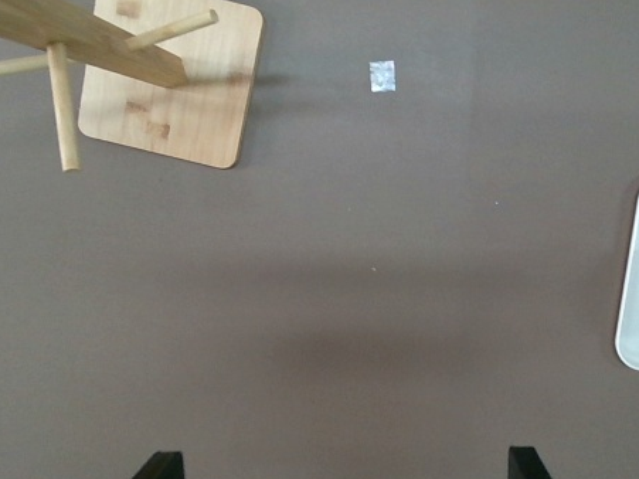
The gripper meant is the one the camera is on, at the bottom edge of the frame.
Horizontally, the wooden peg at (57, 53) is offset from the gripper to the left.
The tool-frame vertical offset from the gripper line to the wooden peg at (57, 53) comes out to 0.170 meters up.
